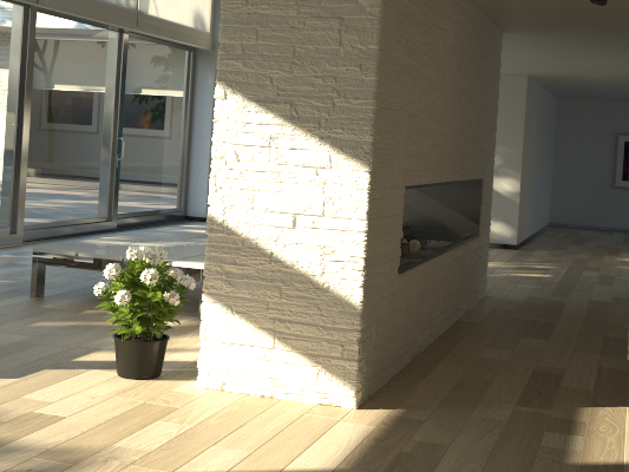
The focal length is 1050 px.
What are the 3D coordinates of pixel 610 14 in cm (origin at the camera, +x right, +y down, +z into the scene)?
(182, -135, 631)

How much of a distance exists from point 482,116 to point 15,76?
13.7ft

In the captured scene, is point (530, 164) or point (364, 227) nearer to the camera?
point (364, 227)

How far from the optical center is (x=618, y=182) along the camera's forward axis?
15625 millimetres

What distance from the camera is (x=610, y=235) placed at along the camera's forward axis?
14862 millimetres

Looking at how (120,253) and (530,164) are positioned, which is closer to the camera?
(120,253)

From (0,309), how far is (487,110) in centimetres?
344

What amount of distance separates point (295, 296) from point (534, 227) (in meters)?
9.70

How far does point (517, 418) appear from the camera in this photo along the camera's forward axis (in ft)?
14.1

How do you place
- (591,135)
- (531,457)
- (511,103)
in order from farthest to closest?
(591,135) → (511,103) → (531,457)

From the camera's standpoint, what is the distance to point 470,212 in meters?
7.30

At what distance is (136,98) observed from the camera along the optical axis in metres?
11.4

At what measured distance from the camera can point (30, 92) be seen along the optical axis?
900 centimetres

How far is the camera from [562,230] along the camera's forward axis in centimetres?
1519

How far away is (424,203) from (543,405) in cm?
302

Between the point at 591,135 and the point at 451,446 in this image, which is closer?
the point at 451,446

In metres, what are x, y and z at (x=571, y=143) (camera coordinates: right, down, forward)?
(3.91, -1.41, 15.79)

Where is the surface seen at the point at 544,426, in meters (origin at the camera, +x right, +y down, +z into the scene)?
(0.91, 0.75, 4.19)

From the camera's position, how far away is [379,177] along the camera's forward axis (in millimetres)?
4294

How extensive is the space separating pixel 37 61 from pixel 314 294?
5874mm

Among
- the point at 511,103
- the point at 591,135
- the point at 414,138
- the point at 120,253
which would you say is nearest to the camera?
the point at 414,138

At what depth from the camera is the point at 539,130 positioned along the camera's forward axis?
13380mm

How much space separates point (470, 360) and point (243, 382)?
1.47 m
